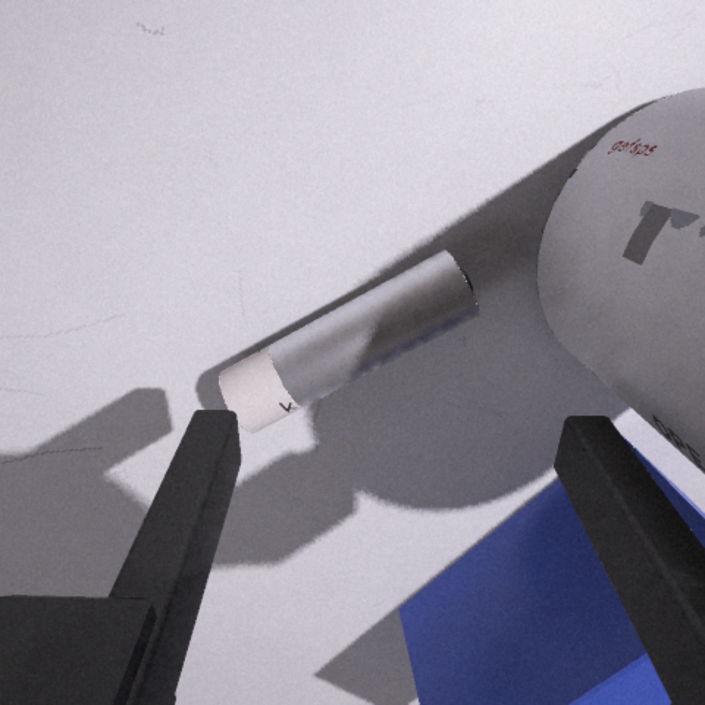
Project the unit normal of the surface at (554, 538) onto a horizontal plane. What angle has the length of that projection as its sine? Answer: ~90 degrees
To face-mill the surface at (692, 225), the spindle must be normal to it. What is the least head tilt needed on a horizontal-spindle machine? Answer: ~0 degrees
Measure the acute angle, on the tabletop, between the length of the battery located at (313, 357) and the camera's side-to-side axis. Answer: ~28 degrees
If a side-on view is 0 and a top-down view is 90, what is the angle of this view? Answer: ~64 degrees
